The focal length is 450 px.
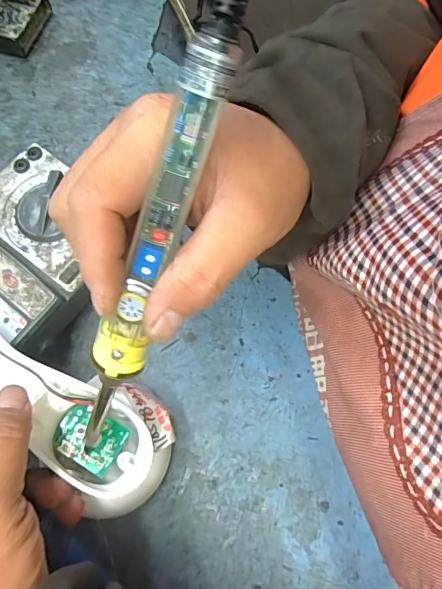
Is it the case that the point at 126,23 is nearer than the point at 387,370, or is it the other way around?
the point at 387,370

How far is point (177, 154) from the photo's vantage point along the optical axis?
0.534 ft

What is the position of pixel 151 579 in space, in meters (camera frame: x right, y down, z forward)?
(-0.042, 0.172, 0.292)

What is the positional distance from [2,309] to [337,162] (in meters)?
0.227

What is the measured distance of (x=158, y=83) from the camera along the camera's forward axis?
40.1cm

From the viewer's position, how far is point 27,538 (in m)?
0.188

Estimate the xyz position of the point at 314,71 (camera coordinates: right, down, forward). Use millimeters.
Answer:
(48, -115, 220)

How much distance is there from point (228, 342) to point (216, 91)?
21.6 cm

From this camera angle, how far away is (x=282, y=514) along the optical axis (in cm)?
30.0

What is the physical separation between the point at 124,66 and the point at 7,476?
363 millimetres

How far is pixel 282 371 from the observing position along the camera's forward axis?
0.324 metres

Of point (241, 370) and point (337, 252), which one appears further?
point (241, 370)

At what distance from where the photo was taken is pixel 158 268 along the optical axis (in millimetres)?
184

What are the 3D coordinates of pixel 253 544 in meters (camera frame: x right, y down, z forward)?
(0.020, 0.154, 0.297)

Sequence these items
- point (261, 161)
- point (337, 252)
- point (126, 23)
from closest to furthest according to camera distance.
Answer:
point (261, 161), point (337, 252), point (126, 23)

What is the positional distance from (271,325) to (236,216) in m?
0.169

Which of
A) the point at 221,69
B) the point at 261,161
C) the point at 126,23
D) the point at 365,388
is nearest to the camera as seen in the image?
the point at 221,69

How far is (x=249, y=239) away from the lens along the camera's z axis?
0.179 m

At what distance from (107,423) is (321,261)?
0.149m

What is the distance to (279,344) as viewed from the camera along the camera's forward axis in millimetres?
329

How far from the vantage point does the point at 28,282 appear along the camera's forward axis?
0.289 metres

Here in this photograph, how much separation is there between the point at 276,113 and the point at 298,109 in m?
0.012

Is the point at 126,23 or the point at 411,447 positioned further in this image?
the point at 126,23
